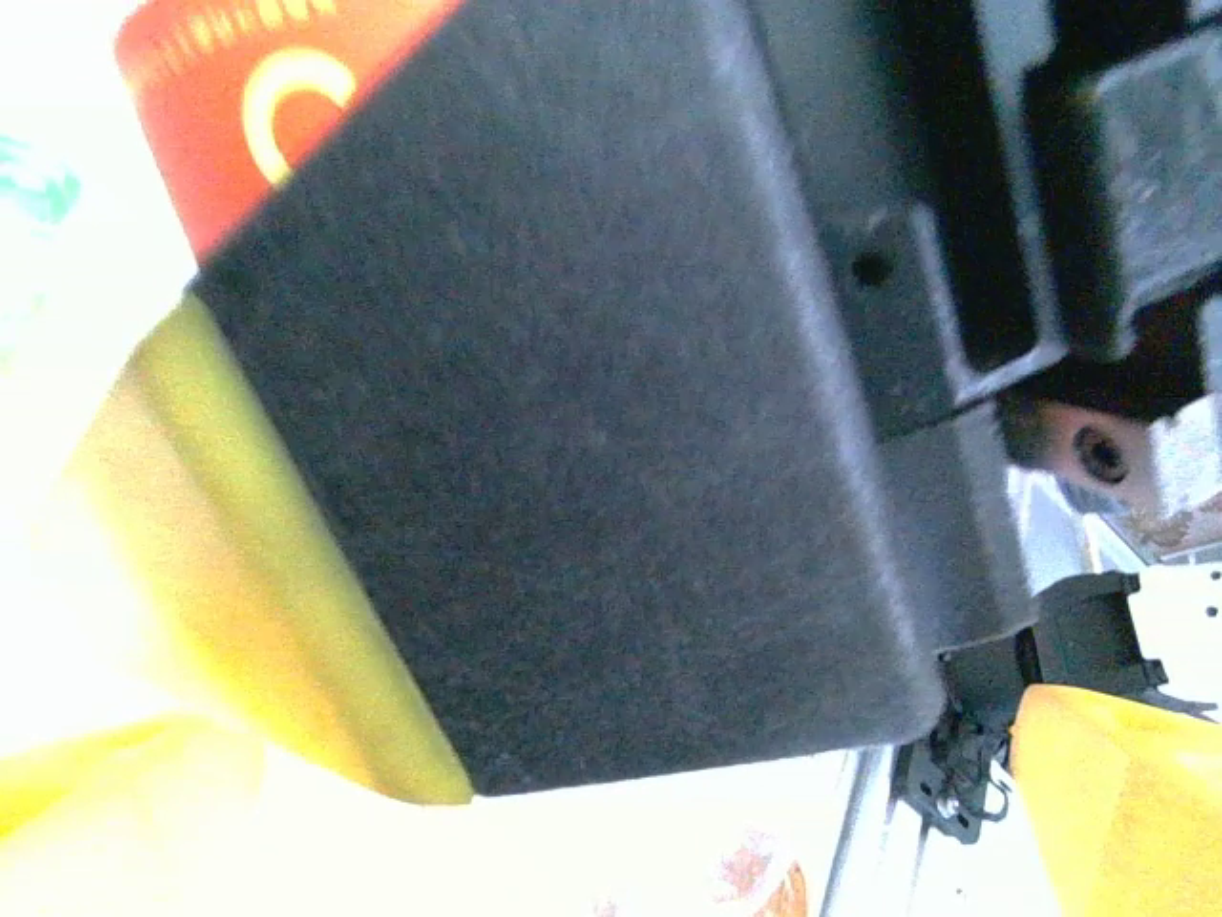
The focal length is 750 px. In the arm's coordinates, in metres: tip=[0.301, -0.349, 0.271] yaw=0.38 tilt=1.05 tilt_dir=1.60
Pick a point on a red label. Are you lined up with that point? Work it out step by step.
Red label: pixel (249, 106)
Going straight down, the gripper lands at: (631, 732)
Gap right in the picture ≈ -0.058 m
Gap up in the picture ≈ 0.048 m
Picture right, in the arm's axes = (cos(yaw), sin(yaw)) = (cos(0.38), sin(0.38)) = (0.929, 0.371)
Picture up, in the arm's axes = (-sin(yaw), cos(yaw)) = (-0.371, 0.929)
Move = gap right * picture right + gap up * picture up = -0.058 * (0.929, 0.371) + 0.048 * (-0.371, 0.929) = (-0.072, 0.023) m
Target = tip + move = (0.301, -0.349) + (-0.072, 0.023) = (0.229, -0.326) m
Length of the move = sqrt((-0.072)^2 + 0.023^2) = 0.076 m
Lined up (within 0.02 m)? 0.076 >= 0.02, so no
